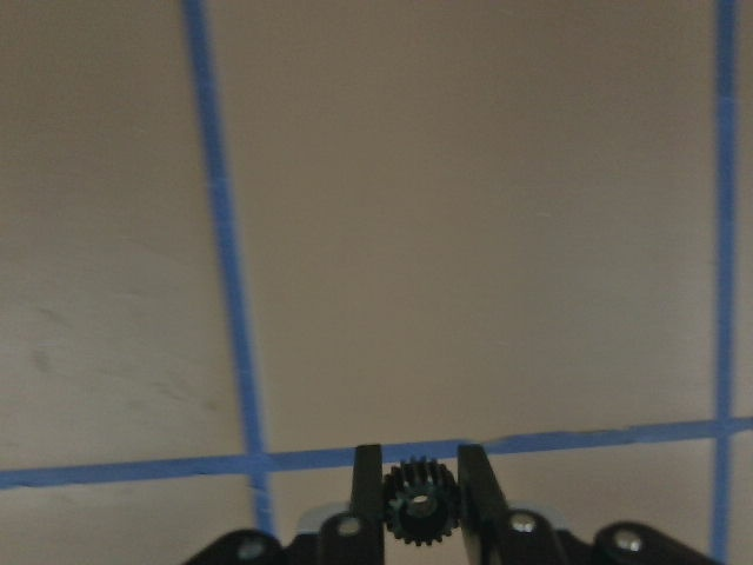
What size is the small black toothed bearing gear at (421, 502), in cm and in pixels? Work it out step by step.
Physical span ≈ 1.7 cm
Opposite edges: (385, 502), (458, 502)
Span in the image = 458 − 385 = 73 px
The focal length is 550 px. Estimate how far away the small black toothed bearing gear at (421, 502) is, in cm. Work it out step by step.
Depth = focal length × physical span ÷ span in the image = 550 × 1.7 ÷ 73 = 12.8 cm
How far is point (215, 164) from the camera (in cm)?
25.1
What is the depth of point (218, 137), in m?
0.249
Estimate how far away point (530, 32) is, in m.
0.248
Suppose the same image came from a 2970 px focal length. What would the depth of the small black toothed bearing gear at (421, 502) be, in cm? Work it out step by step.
Depth = focal length × physical span ÷ span in the image = 2970 × 1.7 ÷ 73 = 69.2 cm
